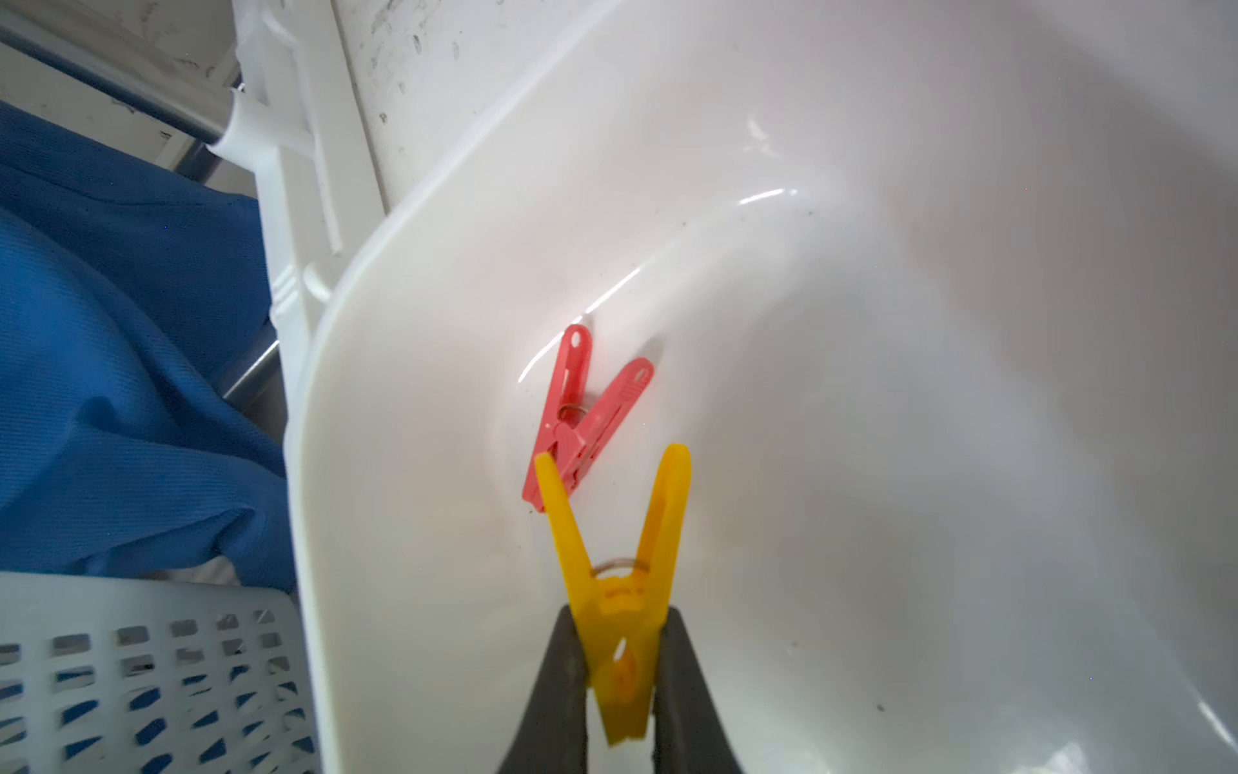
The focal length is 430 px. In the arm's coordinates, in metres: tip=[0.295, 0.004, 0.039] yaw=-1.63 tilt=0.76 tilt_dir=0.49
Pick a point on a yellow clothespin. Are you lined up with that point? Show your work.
Yellow clothespin: at (619, 589)
Where the gripper would land if lowered vertically: (677, 592)
Offset right in the picture: about 0.002 m
Offset up in the picture: about 0.010 m
Picture right, in the arm's axes = (cos(yaw), sin(yaw)) = (cos(-1.63), sin(-1.63)) = (-0.059, -0.998)
Picture up, in the arm's axes = (-sin(yaw), cos(yaw)) = (0.998, -0.059)
Move = offset right * picture right + offset up * picture up = 0.002 * (-0.059, -0.998) + 0.010 * (0.998, -0.059) = (0.010, -0.003) m
New position = tip + move = (0.295, 0.004) + (0.010, -0.003) = (0.305, 0.001) m
Distance to move = sqrt(0.010^2 + (-0.003)^2) = 0.010 m
Lined up (within 0.02 m)? 0.010 < 0.02, so yes
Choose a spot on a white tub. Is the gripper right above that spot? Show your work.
White tub: at (904, 302)
Where the gripper would land if lowered vertically: (677, 592)
Offset right in the picture: about 0.061 m
Offset up in the picture: about 0.070 m
Picture right, in the arm's axes = (cos(yaw), sin(yaw)) = (cos(-1.63), sin(-1.63)) = (-0.059, -0.998)
Picture up, in the arm's axes = (-sin(yaw), cos(yaw)) = (0.998, -0.059)
Move = offset right * picture right + offset up * picture up = 0.061 * (-0.059, -0.998) + 0.070 * (0.998, -0.059) = (0.066, -0.065) m
New position = tip + move = (0.295, 0.004) + (0.066, -0.065) = (0.361, -0.061) m
Distance to move = sqrt(0.066^2 + (-0.065)^2) = 0.093 m
Lined up (within 0.02 m)? 0.093 >= 0.02, so no
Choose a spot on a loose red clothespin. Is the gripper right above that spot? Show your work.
Loose red clothespin: at (582, 415)
Where the gripper would land if lowered vertically: (677, 592)
Offset right in the picture: about -0.030 m
Offset up in the picture: about 0.048 m
Picture right, in the arm's axes = (cos(yaw), sin(yaw)) = (cos(-1.63), sin(-1.63)) = (-0.059, -0.998)
Picture up, in the arm's axes = (-sin(yaw), cos(yaw)) = (0.998, -0.059)
Move = offset right * picture right + offset up * picture up = -0.030 * (-0.059, -0.998) + 0.048 * (0.998, -0.059) = (0.050, 0.027) m
New position = tip + move = (0.295, 0.004) + (0.050, 0.027) = (0.345, 0.031) m
Distance to move = sqrt(0.050^2 + 0.027^2) = 0.057 m
Lined up (within 0.02 m)? 0.057 >= 0.02, so no
